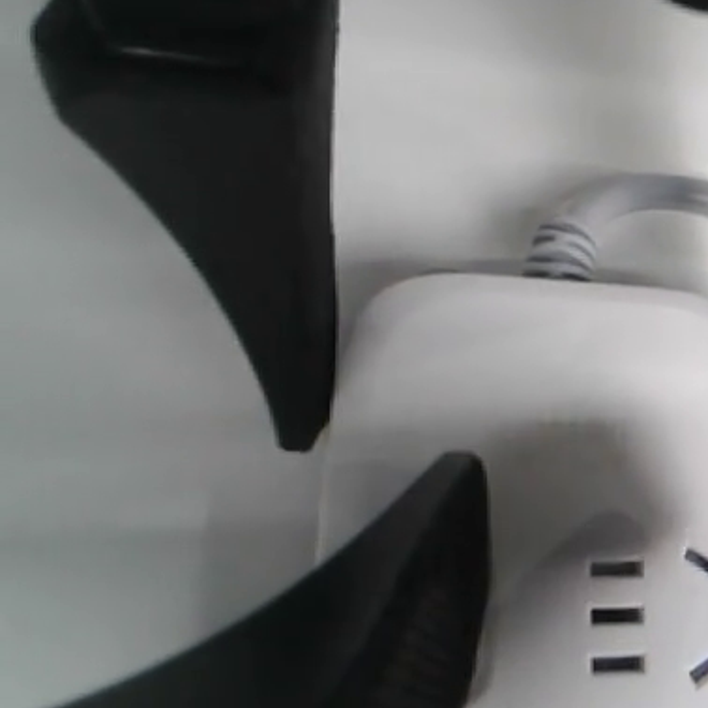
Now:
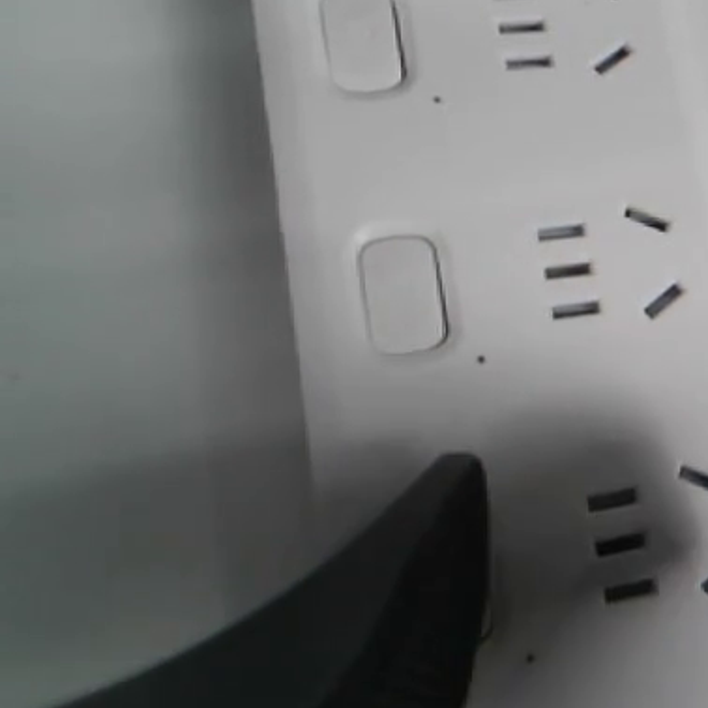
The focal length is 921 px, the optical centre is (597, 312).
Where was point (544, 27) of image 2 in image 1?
[640, 624]
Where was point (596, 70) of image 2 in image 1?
[691, 685]
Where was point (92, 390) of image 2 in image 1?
out of view
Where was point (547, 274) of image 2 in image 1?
out of view
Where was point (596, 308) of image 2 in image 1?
out of view
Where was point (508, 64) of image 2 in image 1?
[593, 672]
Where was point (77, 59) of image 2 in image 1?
[100, 520]
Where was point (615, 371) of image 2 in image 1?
out of view
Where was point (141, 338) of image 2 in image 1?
out of view
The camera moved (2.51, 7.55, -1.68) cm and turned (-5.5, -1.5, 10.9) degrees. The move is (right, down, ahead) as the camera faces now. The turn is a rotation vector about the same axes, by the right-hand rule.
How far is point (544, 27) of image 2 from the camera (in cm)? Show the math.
Same point in image 1: (640, 624)
Lens distortion: small
Without the rotation = (640, 624) rotated by (5.5, 1.5, -10.9) degrees = (711, 514)
Shift in y = 514 - 27 = 487 px
Pixels from centre = 514 - 312 = 202 px
Depth = (focal length × move down - pixels from centre × move ahead) / shift = (921 × 7.55 - 202 × (-1.68)) / 487 = (6953.55 - (-339.36)) / 487 = 7292.91 / 487 = 15.0 cm
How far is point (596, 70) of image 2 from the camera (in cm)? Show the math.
Same point in image 1: (691, 685)
Lens distortion: small
Without the rotation = (691, 685) rotated by (5.5, 1.5, -10.9) degrees = (771, 562)
Shift in y = 562 - 70 = 492 px
Pixels from centre = 562 - 312 = 250 px
Depth = (focal length × move down - pixels from centre × move ahead) / shift = (921 × 7.55 - 250 × (-1.68)) / 492 = (6953.55 - (-420)) / 492 = 7373.55 / 492 = 15.0 cm
